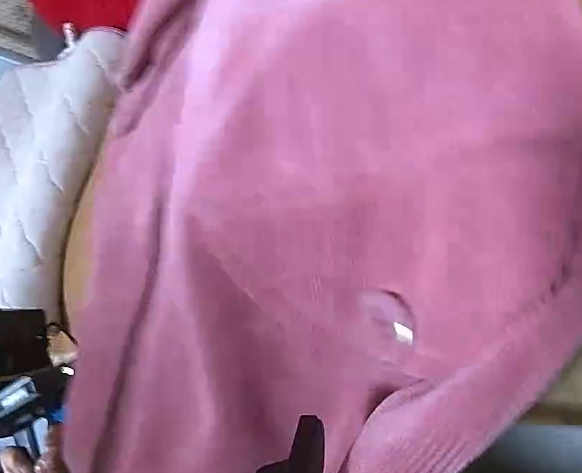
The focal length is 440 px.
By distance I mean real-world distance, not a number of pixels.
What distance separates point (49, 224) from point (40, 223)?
0.051 feet

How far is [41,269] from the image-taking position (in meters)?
0.597

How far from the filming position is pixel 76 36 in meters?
0.735

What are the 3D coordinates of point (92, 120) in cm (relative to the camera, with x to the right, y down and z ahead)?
(-32.2, -19.6, 64.7)

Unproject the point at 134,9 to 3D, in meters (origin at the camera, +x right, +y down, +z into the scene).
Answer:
(-0.251, -0.360, 0.594)

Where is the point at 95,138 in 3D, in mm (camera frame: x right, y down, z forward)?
(-316, -165, 653)

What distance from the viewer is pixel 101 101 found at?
65.7 cm

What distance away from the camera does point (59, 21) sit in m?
0.745

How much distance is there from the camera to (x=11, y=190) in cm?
65.7

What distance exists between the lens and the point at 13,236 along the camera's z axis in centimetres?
59.9

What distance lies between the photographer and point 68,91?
62.6 cm

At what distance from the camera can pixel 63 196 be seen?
2.019ft

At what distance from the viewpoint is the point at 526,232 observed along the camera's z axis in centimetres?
9.6
